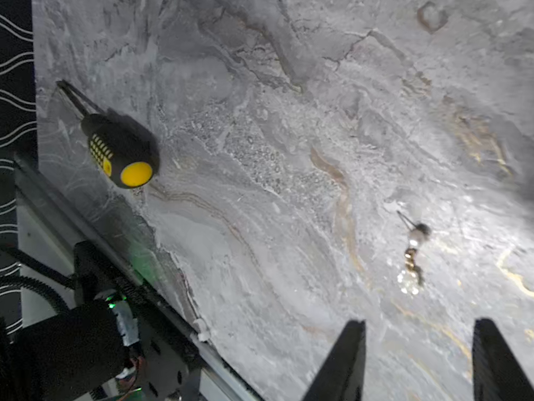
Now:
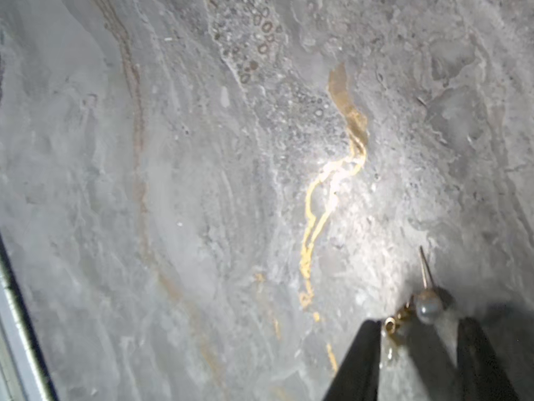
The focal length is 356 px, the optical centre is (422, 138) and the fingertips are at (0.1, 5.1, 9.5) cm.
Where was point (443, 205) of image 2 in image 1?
[393, 180]
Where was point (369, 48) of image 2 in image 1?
[317, 129]
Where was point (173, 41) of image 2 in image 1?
[241, 198]
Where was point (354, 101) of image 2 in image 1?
[327, 161]
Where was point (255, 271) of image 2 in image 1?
[339, 287]
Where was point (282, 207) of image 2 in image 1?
[330, 242]
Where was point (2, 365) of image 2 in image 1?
out of view
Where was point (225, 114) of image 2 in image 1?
[281, 216]
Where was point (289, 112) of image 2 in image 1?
[305, 191]
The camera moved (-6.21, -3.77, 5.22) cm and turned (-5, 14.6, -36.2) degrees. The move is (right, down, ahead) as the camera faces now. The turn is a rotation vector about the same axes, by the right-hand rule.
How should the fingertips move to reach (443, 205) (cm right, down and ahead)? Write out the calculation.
Match in image 1: (393, 180)
Lens distortion: small
Corrected for the turn = (393, 180) rotated by (5, -14.6, 36.2) degrees = (293, 97)
Disparity in x = 293 - 443 = -150 px
Pixels from centre = 293 - 422 = -129 px
Depth = (focal length * move right - pixels from centre * move ahead) / disparity = (356 * (-6.21) - (-129) * 5.22) / (-150) = (-2210.76 - (-673.38)) / (-150) = -1537.38 / (-150) = 10.2 cm
Right of the camera = (x - centre x) * depth / focal length = (443 - 422) * 10.2 / 356 = 0.6 cm
Down from the camera = (y - centre y) * depth / focal length = (205 - 138) * 10.2 / 356 = 1.9 cm
From the fingertips = (right, down, depth) - fingertips = (0.6, 1.9, 10.2) - (0.1, 5.1, 9.5) = (0.5, -3.2, 0.7) cm
Between the fingers? no
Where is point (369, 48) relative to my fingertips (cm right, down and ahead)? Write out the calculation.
Match in image 1: (317, 129)
Lens distortion: small
Corrected for the turn = (317, 129) rotated by (5, -14.6, 36.2) degrees = (252, -1)
Disparity in x = 252 - 369 = -117 px
Pixels from centre = 252 - 422 = -170 px
Depth = (focal length * move right - pixels from centre * move ahead) / disparity = (356 * (-6.21) - (-170) * 5.22) / (-117) = (-2210.76 - (-887.4)) / (-117) = -1323.36 / (-117) = 11.3 cm
Right of the camera: about -1.7 cm
Down from the camera: about -2.7 cm
From the fingertips = (right, down, depth) - fingertips = (-1.7, -2.7, 11.3) - (0.1, 5.1, 9.5) = (-1.8, -7.8, 1.8) cm
Between the fingers? no
